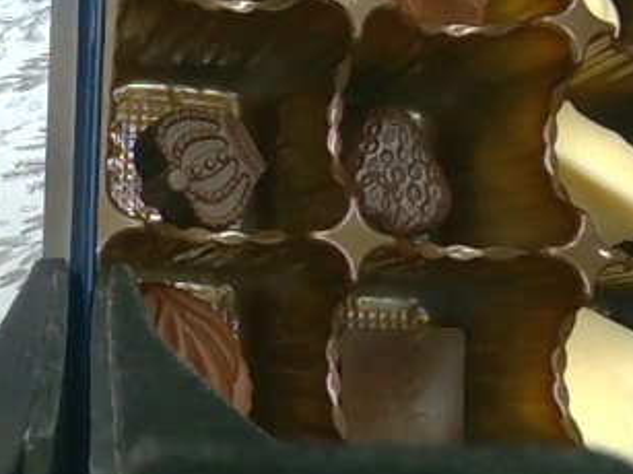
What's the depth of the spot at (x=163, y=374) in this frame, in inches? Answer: 3.8
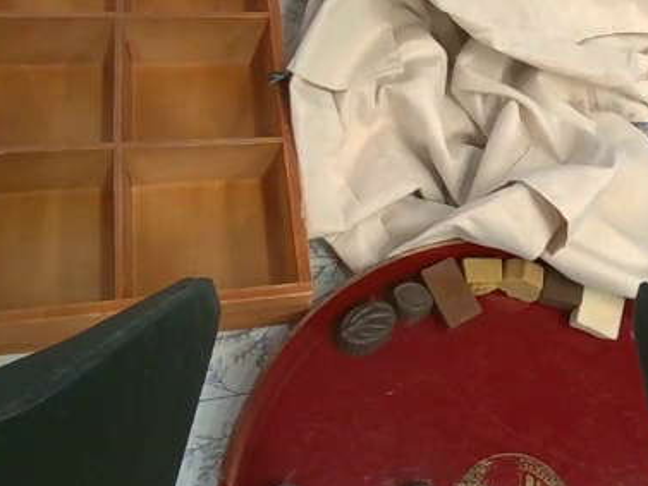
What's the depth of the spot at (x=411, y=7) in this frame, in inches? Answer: 16.5
